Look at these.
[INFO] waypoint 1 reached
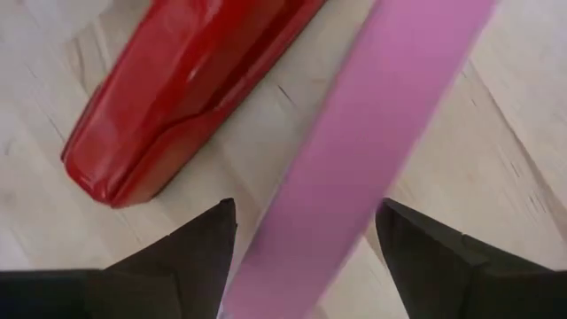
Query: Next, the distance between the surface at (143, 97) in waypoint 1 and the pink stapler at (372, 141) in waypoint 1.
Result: 8.8cm
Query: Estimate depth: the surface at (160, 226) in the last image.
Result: 17.5cm
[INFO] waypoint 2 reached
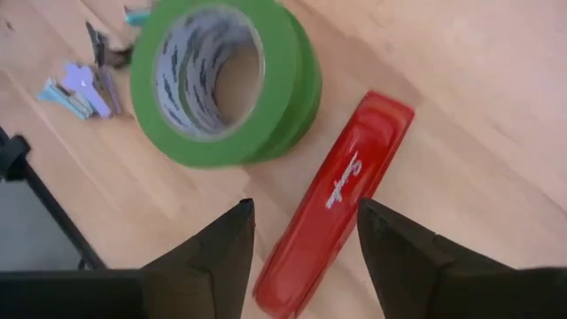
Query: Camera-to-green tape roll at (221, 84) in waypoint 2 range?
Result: 25.8cm
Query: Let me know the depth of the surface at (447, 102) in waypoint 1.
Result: 15.0cm
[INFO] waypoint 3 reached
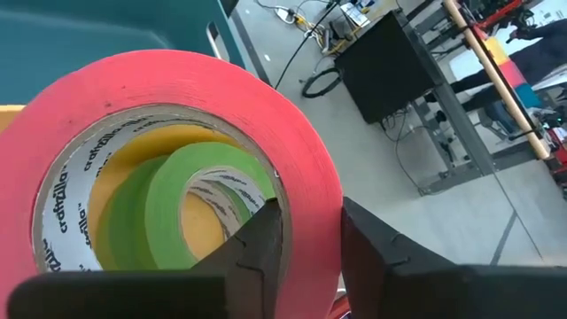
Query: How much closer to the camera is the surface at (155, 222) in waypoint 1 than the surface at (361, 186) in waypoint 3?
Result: 166.3cm
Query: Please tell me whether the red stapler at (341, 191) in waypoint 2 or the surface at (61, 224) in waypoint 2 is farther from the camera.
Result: The surface at (61, 224) in waypoint 2
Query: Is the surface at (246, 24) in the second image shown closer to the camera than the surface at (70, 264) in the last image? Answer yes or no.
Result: No
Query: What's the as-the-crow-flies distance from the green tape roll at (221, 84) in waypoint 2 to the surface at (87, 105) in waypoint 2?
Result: 15.0cm
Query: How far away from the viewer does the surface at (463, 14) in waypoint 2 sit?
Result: 20.0cm
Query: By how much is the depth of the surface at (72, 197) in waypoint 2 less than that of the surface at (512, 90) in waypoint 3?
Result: 147.0cm
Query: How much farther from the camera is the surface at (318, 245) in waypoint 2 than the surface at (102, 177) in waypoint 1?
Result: 5.6cm
